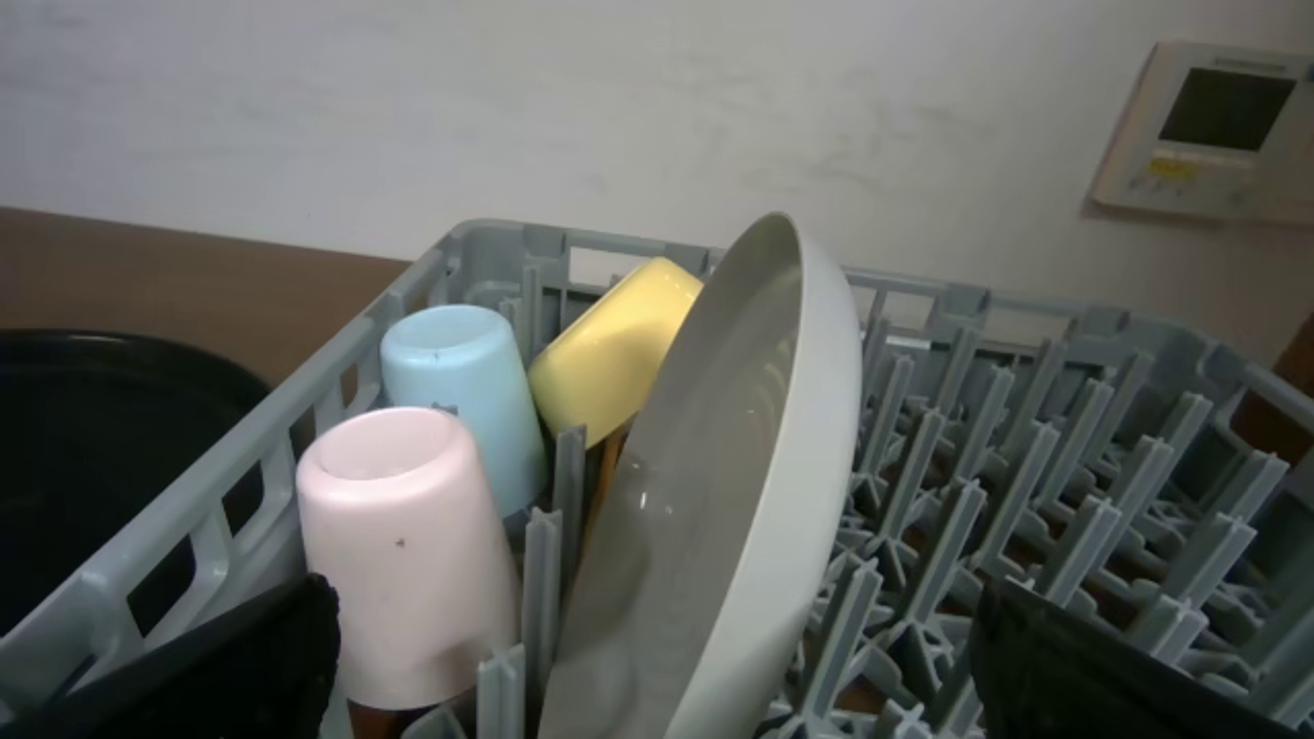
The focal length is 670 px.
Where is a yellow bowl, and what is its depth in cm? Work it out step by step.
Pixel: (596, 368)
Edge pixels: (548, 423), (694, 277)
Apparent size = sqrt((694 - 548)^2 + (423 - 277)^2) = 206 px
True size: about 10.5 cm
Depth = focal length * true size / apparent size = 670 * 10.5 / 206 = 34.2 cm
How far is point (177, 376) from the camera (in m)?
0.413
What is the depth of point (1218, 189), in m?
0.541
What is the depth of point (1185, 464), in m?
0.462
